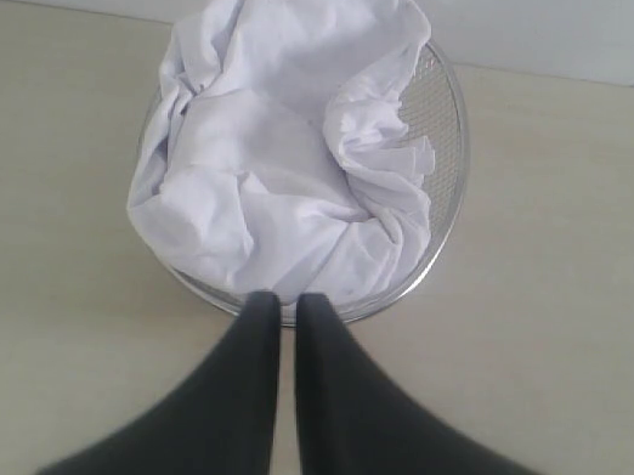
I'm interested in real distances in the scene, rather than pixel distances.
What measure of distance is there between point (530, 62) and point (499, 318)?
0.281 m

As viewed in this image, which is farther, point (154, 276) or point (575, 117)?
point (575, 117)

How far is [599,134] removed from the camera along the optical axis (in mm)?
550

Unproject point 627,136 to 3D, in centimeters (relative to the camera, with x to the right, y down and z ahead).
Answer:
(28.2, -9.2, 55.3)

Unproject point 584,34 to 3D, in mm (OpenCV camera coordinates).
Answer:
(243, -184, 545)

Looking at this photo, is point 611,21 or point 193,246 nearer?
point 193,246

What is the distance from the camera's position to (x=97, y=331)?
0.371 metres

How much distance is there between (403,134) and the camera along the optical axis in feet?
1.436

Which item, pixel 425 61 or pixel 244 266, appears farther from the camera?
pixel 425 61

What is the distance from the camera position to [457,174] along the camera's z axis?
41.2 centimetres

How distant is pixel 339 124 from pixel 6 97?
275 millimetres

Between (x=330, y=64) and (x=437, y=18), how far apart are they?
5.42 inches

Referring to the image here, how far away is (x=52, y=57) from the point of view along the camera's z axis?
0.498 metres

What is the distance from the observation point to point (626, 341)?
0.431 meters

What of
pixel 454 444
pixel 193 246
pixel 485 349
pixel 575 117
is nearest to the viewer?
pixel 454 444

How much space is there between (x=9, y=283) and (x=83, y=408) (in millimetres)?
99

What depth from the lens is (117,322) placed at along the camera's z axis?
1.236 ft

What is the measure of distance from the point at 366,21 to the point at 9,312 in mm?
332

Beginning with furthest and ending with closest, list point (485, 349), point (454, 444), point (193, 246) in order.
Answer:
point (485, 349)
point (193, 246)
point (454, 444)

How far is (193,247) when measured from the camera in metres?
0.301

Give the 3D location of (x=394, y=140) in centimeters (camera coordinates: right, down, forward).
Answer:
(5.6, -7.0, 43.0)

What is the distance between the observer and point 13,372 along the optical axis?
0.350 m

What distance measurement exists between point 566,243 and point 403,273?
190mm
